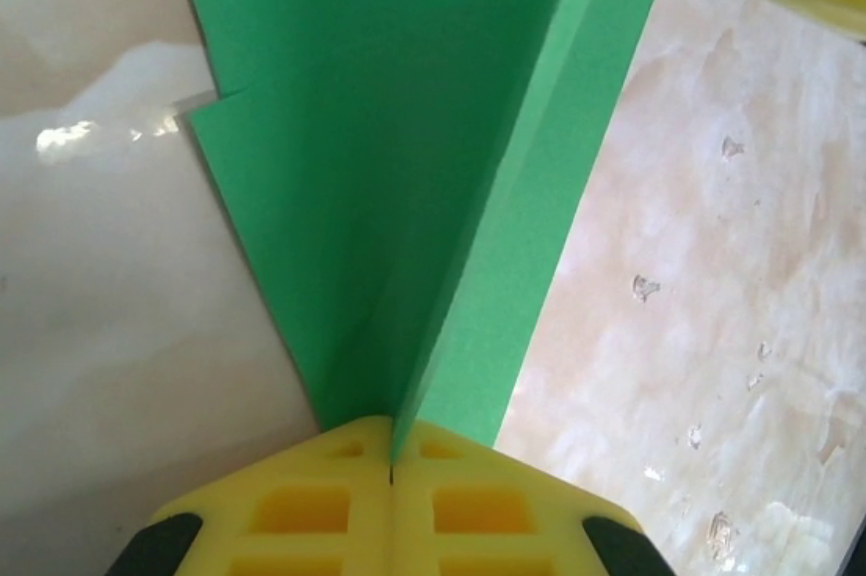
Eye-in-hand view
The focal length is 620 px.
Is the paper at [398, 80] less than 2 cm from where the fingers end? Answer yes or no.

No.

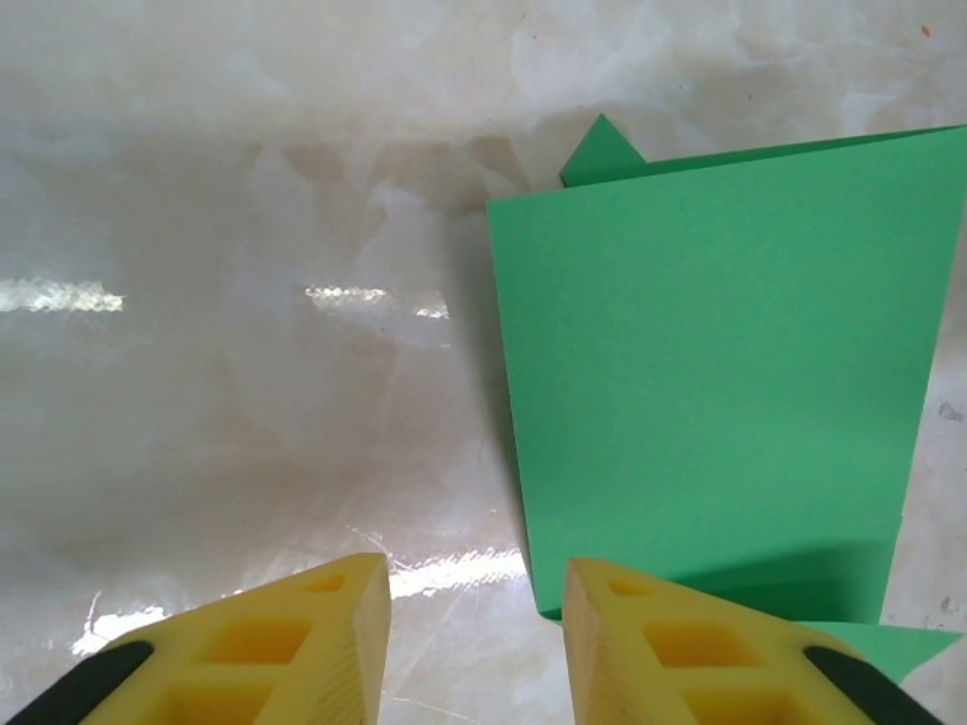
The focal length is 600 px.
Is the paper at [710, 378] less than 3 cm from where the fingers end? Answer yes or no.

No.

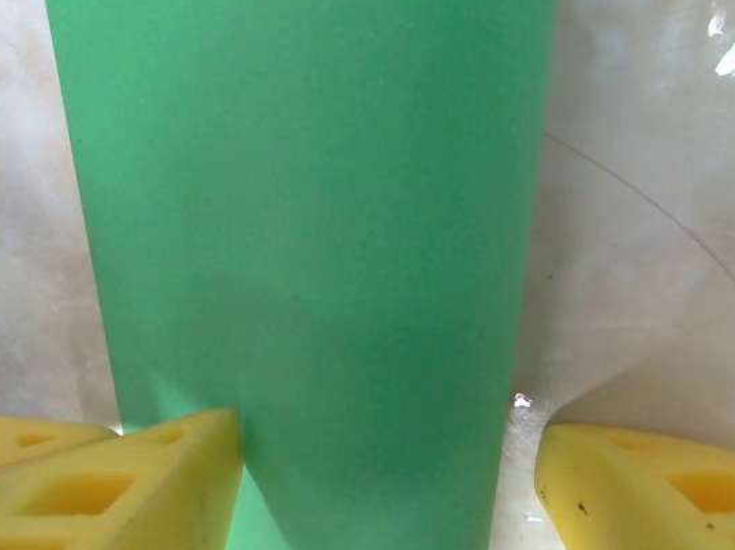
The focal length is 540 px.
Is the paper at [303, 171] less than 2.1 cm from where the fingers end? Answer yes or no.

No.

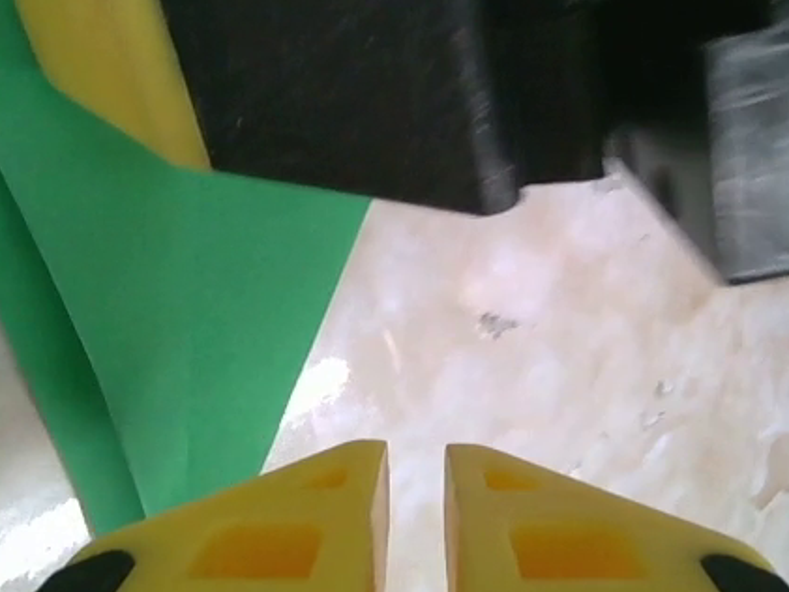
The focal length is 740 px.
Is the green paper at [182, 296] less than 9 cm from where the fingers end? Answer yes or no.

Yes.

